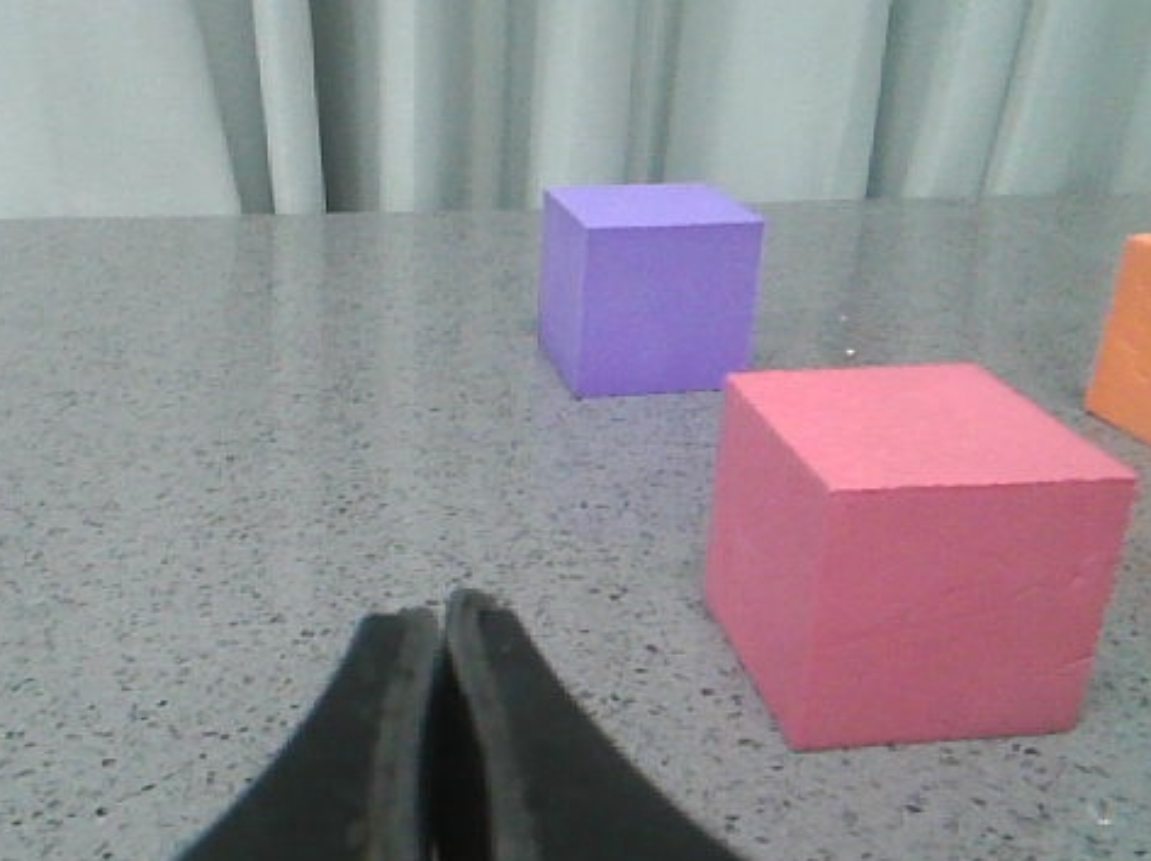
| real distance the pebbled orange cube near x=1149, y=387 to the purple cube near x=646, y=261 | 16 centimetres |
| width of the purple cube near x=646, y=261 in scene | 8 centimetres |
| sensor-to-purple cube near x=646, y=261 distance | 39 centimetres |
